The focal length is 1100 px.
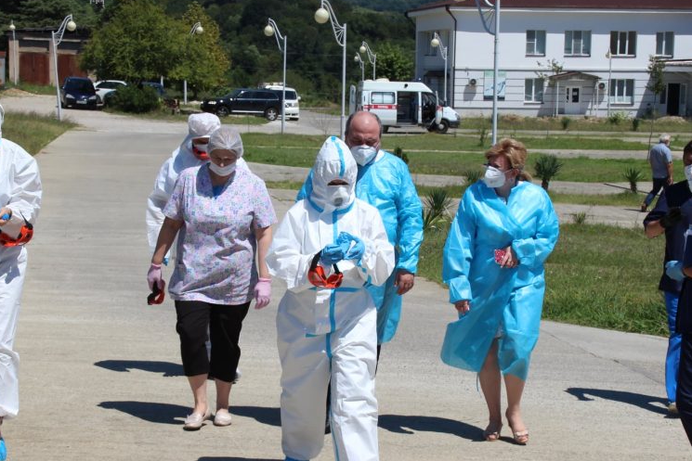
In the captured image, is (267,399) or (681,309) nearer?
(681,309)

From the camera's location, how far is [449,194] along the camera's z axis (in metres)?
22.6

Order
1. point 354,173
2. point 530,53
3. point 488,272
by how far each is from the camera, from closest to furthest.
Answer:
point 354,173, point 488,272, point 530,53

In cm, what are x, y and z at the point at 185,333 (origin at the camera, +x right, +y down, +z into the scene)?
(-92, 59, 626)

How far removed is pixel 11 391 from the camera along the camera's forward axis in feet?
18.2

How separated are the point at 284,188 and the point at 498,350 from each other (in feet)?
53.4

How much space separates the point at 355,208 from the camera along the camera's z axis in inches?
214

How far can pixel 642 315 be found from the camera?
1098cm

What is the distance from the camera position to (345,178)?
5.30 meters

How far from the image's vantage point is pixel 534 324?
633 cm

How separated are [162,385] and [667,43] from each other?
218 ft

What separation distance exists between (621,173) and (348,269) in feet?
87.5

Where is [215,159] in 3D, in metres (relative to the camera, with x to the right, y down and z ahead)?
(-0.73, -0.40, 6.18)

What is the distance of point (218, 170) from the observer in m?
6.20

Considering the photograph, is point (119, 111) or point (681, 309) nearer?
point (681, 309)

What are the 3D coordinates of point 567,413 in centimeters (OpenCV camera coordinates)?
(147, 121, 725)

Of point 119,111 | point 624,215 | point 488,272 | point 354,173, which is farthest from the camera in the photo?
point 119,111

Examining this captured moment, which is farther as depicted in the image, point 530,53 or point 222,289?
point 530,53

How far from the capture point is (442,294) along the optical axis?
39.8ft

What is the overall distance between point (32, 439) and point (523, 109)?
63.8 meters

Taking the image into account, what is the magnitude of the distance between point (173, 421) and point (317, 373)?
5.36 feet

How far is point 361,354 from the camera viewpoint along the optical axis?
5226 millimetres

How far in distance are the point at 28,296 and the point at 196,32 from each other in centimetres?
4573
